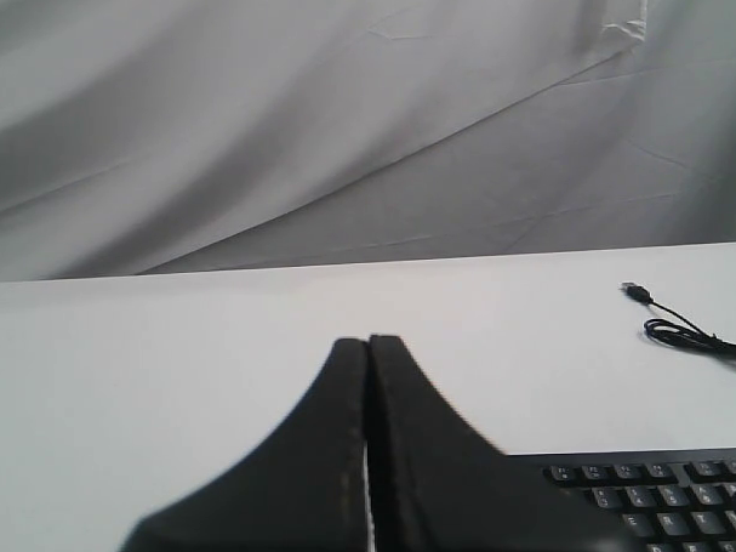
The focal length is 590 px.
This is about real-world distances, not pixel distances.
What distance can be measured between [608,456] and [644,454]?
0.017 metres

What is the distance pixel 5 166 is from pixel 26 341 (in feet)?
1.183

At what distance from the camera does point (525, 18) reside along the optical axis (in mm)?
627

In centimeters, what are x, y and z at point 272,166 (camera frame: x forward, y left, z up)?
(71.7, 11.6, 13.3)

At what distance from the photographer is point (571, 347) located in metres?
0.380

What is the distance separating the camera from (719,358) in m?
0.358

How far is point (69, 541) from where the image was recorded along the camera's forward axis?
0.982 ft

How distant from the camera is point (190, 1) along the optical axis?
2.049 ft

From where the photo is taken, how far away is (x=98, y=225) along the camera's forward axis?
29.69 inches

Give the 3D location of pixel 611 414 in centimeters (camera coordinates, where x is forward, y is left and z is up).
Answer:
(32.5, -12.9, -7.3)

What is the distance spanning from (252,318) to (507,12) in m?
0.424

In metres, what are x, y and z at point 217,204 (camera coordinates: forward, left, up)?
(0.745, 0.189, 0.090)

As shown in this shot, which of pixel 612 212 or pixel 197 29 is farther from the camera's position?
pixel 612 212

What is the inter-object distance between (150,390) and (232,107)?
1.277ft

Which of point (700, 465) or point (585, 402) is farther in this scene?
point (585, 402)

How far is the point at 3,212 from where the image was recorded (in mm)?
749

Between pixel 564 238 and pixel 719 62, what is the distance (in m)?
0.256

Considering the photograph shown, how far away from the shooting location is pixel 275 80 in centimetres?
66.0

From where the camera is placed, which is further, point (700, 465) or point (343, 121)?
point (343, 121)

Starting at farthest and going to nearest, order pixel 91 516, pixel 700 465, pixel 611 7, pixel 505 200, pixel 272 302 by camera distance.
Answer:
pixel 505 200, pixel 611 7, pixel 272 302, pixel 91 516, pixel 700 465

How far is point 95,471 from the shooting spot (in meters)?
0.338

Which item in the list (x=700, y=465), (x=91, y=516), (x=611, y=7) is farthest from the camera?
(x=611, y=7)

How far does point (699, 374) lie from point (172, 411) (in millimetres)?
311
